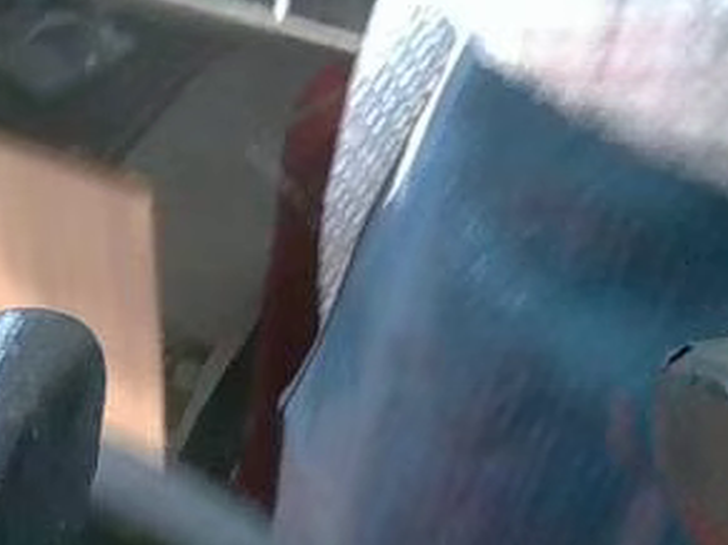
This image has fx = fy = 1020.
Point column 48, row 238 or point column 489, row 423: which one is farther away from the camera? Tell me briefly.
That would be point column 48, row 238.

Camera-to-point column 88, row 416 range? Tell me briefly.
That's 3.7 inches.

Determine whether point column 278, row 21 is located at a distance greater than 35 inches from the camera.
No

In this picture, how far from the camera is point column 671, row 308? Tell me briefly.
It's roughly 9.2 inches from the lens.

